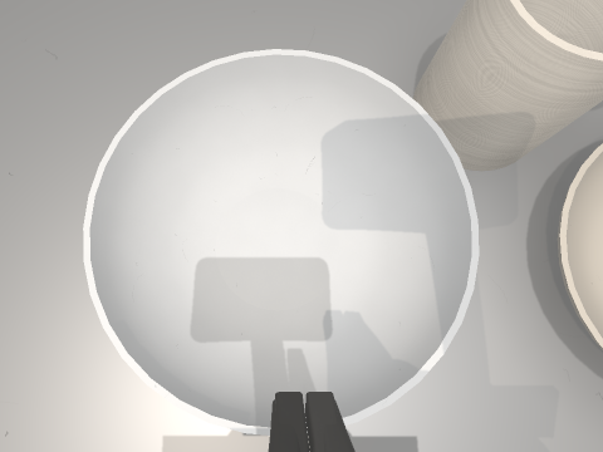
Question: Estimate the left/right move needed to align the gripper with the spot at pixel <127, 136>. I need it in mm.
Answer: Left by 72 mm

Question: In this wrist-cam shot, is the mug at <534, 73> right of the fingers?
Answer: Yes

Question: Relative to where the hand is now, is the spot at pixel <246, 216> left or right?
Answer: Left

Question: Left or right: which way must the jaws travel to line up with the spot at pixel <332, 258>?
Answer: Right

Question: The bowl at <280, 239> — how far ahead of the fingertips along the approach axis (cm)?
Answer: About 13.7 cm

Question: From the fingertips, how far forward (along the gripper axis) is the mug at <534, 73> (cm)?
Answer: About 8.8 cm

